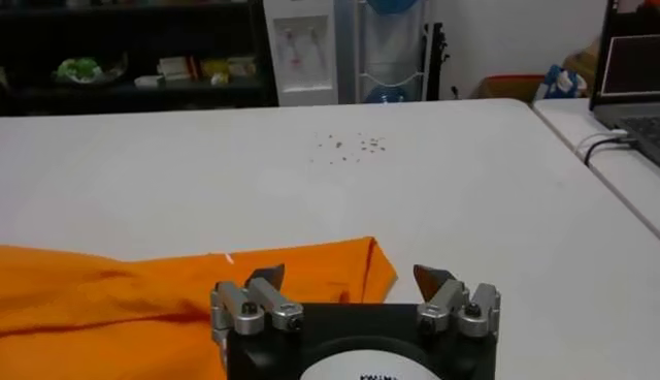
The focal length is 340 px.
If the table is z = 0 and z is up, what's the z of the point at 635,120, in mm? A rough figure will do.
20
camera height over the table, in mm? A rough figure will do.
270
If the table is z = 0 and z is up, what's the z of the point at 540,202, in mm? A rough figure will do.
0
